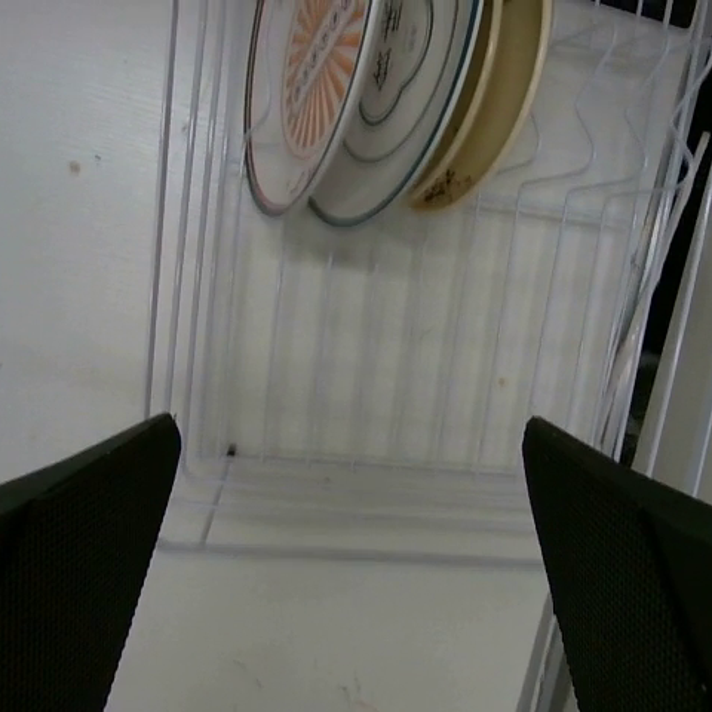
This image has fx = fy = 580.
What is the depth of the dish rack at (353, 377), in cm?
41.2
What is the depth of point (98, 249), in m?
0.376
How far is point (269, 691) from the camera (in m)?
0.449
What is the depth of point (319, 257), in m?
0.395
